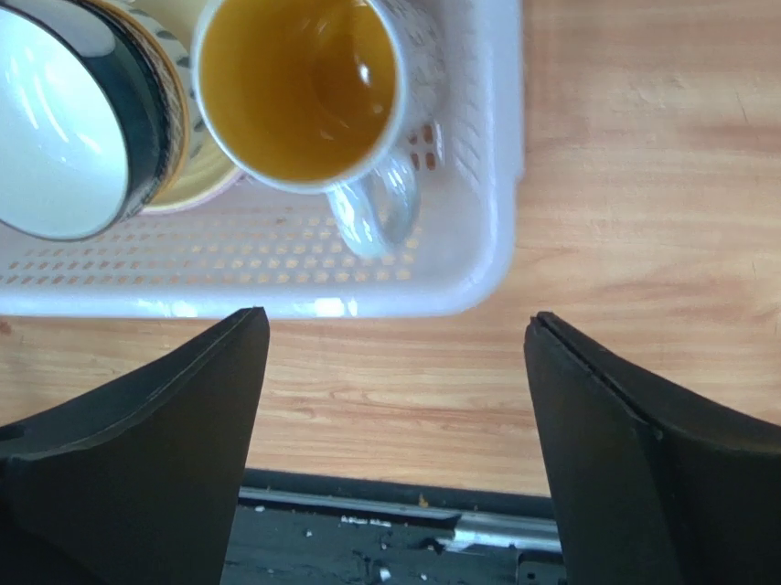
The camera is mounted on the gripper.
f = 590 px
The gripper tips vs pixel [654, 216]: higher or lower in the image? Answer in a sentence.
In the image, the gripper tips appear lower than pixel [654, 216].

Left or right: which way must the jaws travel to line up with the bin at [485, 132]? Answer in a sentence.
With respect to the fingers, the bin at [485, 132] is located on the right.

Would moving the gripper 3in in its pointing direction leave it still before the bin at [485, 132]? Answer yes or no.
Yes.

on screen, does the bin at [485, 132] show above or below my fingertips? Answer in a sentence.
The bin at [485, 132] appears above the fingertips in the image.

